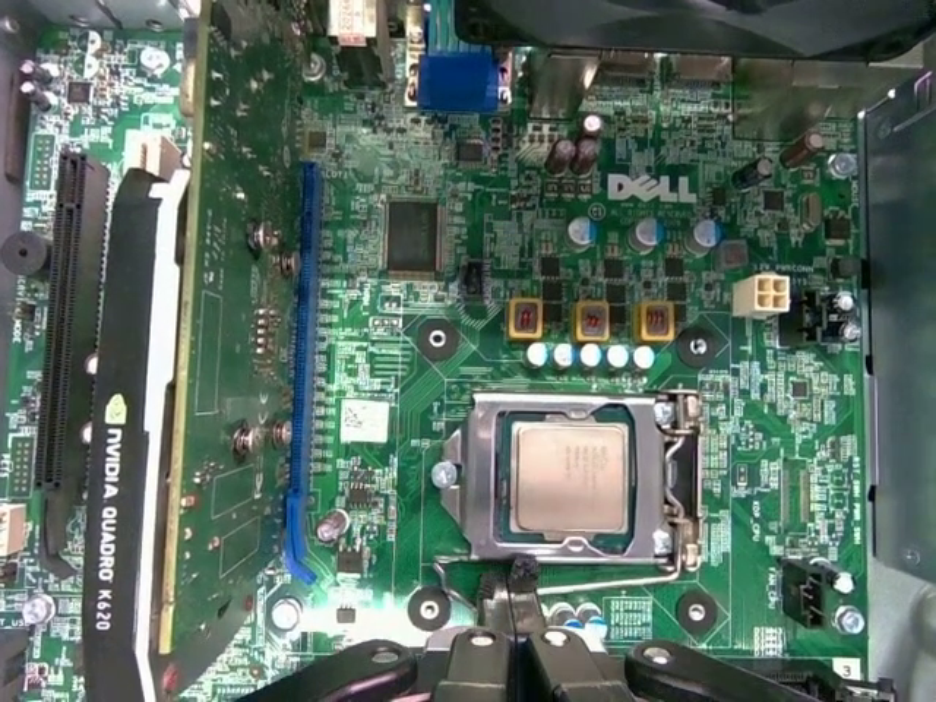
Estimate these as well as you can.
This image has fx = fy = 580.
The span of the cpu seen at (571,465) from edge to edge is 3.1 cm.
The z-distance from the camera to the green motherboard seen at (468,189) is 16.7 cm.
